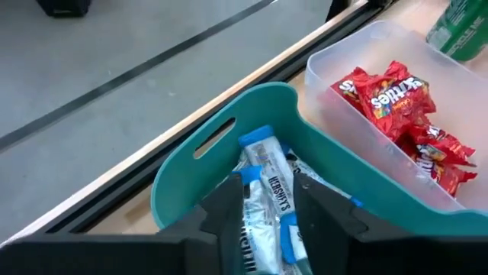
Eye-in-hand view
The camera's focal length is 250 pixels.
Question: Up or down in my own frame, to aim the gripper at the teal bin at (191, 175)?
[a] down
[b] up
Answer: a

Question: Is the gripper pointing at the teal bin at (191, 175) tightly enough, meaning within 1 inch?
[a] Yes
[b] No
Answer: b

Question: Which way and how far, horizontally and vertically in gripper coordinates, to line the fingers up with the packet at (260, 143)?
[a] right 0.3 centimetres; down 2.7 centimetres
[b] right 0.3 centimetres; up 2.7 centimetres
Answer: a

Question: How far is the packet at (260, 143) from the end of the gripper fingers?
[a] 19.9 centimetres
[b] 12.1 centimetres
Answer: b

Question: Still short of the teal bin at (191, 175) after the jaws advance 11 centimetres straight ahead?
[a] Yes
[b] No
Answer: b

